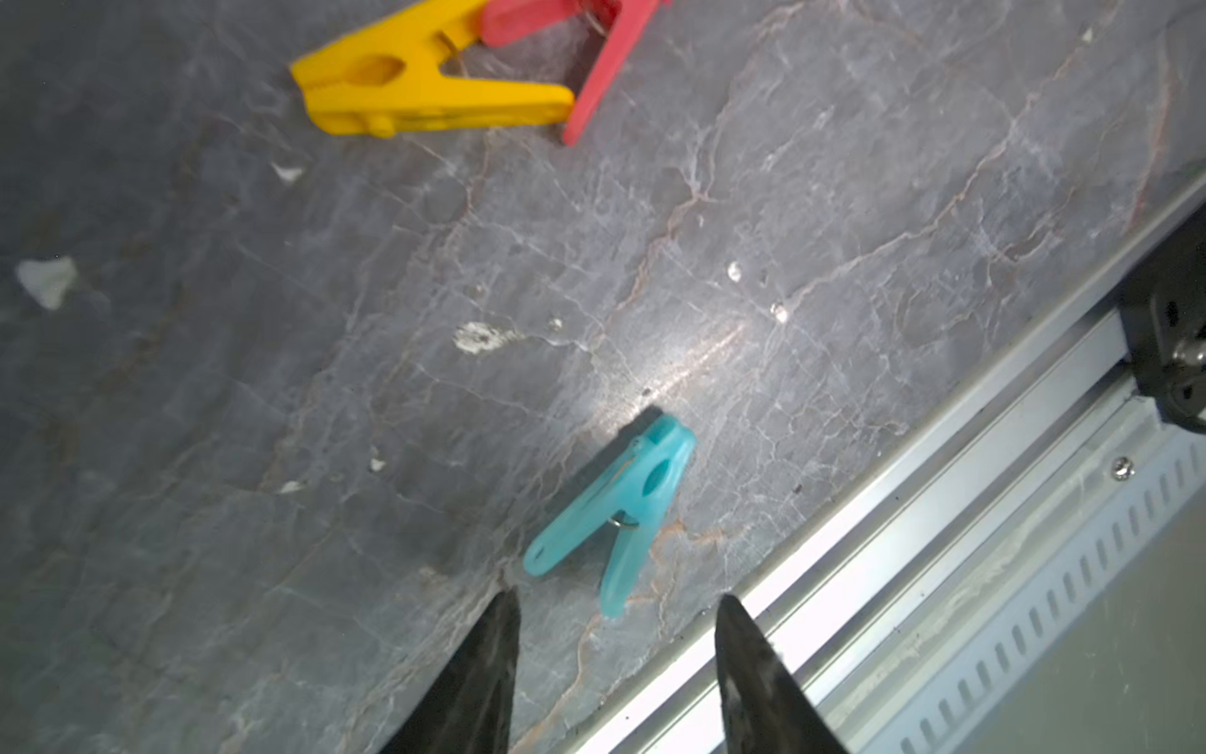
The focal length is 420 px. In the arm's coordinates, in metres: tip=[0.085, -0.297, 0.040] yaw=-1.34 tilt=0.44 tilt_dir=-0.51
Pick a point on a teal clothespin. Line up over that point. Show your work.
Teal clothespin: pixel (612, 514)
Spot straight below the gripper: (581, 540)
Error right in the picture ~ 0.006 m
Error up in the picture ~ 0.012 m
Picture right, in the arm's axes = (cos(yaw), sin(yaw)) = (cos(-1.34), sin(-1.34)) = (0.229, -0.973)
Picture up, in the arm's axes = (-sin(yaw), cos(yaw)) = (0.973, 0.229)
Move = error right * picture right + error up * picture up = 0.006 * (0.229, -0.973) + 0.012 * (0.973, 0.229) = (0.013, -0.003) m
Goal = tip + move = (0.085, -0.297) + (0.013, -0.003) = (0.098, -0.300) m
Length of the move = sqrt(0.013**2 + (-0.003)**2) = 0.013 m
Lined up before moving (within 0.02 m)? 0.013 < 0.02, so yes
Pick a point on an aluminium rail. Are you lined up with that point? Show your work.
Aluminium rail: pixel (914, 521)
Spot straight below the gripper: (581, 540)
Error right in the picture ~ 0.127 m
Error up in the picture ~ -0.012 m (as if seen from straight overhead; perspective puts the point's pixel above the landing spot)
Picture right, in the arm's axes = (cos(yaw), sin(yaw)) = (cos(-1.34), sin(-1.34)) = (0.229, -0.973)
Picture up, in the arm's axes = (-sin(yaw), cos(yaw)) = (0.973, 0.229)
Move = error right * picture right + error up * picture up = 0.127 * (0.229, -0.973) + (-0.012) * (0.973, 0.229) = (0.017, -0.126) m
Goal = tip + move = (0.085, -0.297) + (0.017, -0.126) = (0.102, -0.423) m
Length of the move = sqrt(0.017**2 + (-0.126)**2) = 0.127 m
Lined up (within 0.02 m)? 0.127 >= 0.02, so no
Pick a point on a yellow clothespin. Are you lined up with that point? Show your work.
Yellow clothespin: pixel (418, 86)
Spot straight below the gripper: (581, 540)
Error right in the picture ~ -0.036 m
Error up in the picture ~ 0.105 m
Picture right, in the arm's axes = (cos(yaw), sin(yaw)) = (cos(-1.34), sin(-1.34)) = (0.229, -0.973)
Picture up, in the arm's axes = (-sin(yaw), cos(yaw)) = (0.973, 0.229)
Move = error right * picture right + error up * picture up = -0.036 * (0.229, -0.973) + 0.105 * (0.973, 0.229) = (0.094, 0.059) m
Goal = tip + move = (0.085, -0.297) + (0.094, 0.059) = (0.179, -0.238) m
Length of the move = sqrt(0.094**2 + 0.059**2) = 0.111 m
Lined up (within 0.02 m)? 0.111 >= 0.02, so no
